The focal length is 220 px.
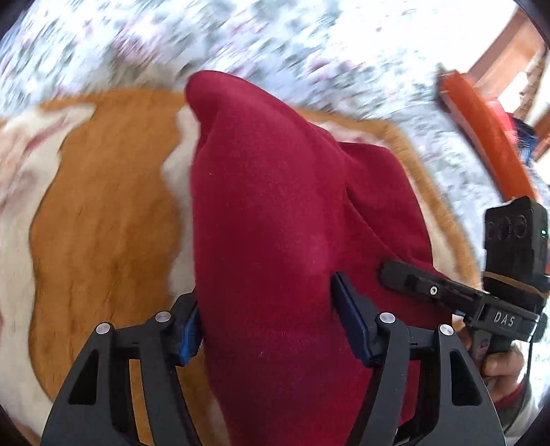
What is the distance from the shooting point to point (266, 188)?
3.60 inches

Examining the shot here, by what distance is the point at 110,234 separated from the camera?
136 millimetres

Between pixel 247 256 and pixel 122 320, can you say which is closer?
pixel 247 256

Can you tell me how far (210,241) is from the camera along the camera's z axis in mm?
88

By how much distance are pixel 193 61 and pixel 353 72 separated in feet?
0.967

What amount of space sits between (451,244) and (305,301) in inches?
13.65

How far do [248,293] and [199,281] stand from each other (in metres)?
0.023

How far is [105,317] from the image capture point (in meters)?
0.107

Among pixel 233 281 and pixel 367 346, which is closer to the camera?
pixel 367 346

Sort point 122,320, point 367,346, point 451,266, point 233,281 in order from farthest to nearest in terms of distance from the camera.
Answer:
point 451,266
point 122,320
point 233,281
point 367,346

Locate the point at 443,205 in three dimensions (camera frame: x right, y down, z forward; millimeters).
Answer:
(315, -32, 319)

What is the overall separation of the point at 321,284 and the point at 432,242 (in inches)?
11.77

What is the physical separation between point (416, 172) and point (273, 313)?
0.412m

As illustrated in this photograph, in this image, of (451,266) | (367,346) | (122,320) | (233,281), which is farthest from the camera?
(451,266)

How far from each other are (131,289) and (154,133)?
0.173 metres

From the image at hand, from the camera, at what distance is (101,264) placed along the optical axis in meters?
0.123

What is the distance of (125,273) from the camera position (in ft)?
0.420

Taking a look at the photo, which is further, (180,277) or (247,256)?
(180,277)

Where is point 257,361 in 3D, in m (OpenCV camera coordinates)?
(-0.007, 0.057, 0.078)

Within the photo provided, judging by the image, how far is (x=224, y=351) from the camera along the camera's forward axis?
0.257ft

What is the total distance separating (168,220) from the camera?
16.1cm

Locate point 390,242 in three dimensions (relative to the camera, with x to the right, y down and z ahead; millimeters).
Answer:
(91, 15, 154)

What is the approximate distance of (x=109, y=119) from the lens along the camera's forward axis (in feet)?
0.637
